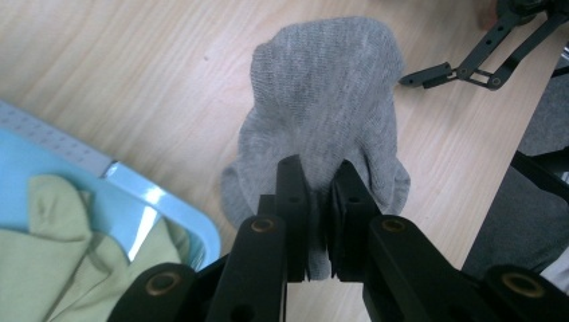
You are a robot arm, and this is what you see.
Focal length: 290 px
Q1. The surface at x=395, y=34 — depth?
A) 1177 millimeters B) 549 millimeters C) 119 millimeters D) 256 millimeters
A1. D

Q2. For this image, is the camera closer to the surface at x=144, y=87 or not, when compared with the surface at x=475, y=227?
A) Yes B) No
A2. A

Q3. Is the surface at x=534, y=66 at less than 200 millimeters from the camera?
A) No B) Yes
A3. A

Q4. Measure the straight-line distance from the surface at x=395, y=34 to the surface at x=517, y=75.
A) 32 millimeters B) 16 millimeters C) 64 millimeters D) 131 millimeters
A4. D

